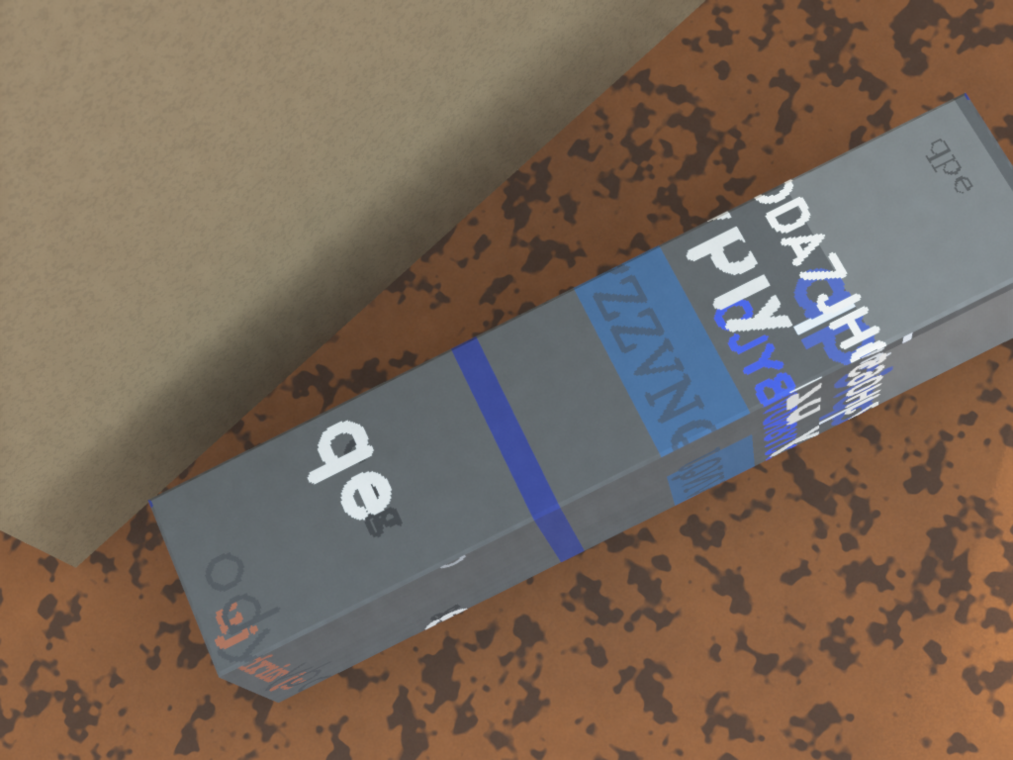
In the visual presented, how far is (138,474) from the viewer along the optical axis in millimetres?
392

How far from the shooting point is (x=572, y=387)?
0.351 metres

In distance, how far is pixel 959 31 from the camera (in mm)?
409

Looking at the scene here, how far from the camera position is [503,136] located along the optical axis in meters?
0.398

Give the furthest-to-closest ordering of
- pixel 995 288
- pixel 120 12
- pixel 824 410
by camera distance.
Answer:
pixel 824 410 > pixel 995 288 > pixel 120 12

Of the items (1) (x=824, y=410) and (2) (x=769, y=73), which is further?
(2) (x=769, y=73)

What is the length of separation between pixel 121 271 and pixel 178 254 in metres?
0.014

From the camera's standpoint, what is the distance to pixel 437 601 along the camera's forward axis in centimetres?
36.8

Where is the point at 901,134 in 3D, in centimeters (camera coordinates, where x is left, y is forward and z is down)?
(-8.2, 35.6, -5.1)

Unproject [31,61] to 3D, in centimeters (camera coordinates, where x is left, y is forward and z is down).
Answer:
(7.3, 26.5, -4.9)

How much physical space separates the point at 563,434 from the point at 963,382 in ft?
0.319

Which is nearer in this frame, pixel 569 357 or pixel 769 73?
pixel 569 357

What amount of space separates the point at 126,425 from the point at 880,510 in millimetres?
165

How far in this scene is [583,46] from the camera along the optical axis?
393 mm

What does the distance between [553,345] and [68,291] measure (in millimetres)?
98

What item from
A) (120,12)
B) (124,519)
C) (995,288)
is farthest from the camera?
(124,519)

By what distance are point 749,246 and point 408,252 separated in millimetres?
90

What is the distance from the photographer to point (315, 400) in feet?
1.334

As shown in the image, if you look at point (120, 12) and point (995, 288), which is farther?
point (995, 288)

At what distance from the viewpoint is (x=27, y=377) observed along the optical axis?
0.329 metres

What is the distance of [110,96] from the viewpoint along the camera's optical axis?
285mm

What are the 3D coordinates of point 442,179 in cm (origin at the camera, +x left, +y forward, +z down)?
(1.5, 39.2, -4.6)

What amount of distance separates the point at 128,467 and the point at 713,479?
0.131 m
